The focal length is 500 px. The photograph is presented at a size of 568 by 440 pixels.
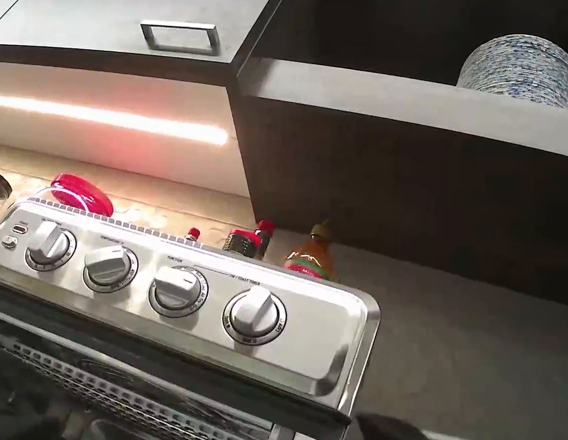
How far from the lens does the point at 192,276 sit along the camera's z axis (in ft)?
1.336

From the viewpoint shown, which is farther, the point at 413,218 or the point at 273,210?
the point at 273,210

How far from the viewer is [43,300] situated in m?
0.417

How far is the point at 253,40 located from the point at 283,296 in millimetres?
401

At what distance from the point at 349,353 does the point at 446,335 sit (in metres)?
0.437

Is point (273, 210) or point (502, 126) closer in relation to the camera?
point (502, 126)

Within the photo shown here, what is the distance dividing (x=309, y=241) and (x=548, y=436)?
0.431 m

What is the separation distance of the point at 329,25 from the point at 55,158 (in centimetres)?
62.3

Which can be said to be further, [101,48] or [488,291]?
[488,291]

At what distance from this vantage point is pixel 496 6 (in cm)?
83.9

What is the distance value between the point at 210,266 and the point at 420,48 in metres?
0.705

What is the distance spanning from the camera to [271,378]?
365mm

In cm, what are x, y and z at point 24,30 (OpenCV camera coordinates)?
(-40.3, -31.1, 74.7)

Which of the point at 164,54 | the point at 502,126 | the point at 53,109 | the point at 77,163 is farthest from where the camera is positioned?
the point at 77,163

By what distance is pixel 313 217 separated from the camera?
83.3 centimetres

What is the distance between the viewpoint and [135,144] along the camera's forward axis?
2.922 ft

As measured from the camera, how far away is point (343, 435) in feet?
1.153

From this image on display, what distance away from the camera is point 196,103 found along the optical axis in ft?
2.348

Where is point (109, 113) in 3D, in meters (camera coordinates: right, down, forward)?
(-0.293, -0.190, 0.836)

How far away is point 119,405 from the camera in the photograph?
38.3cm

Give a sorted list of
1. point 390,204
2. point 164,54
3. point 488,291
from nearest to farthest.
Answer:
1. point 164,54
2. point 390,204
3. point 488,291

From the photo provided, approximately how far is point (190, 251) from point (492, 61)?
546 mm

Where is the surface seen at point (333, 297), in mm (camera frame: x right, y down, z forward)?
(42, 60, 401)
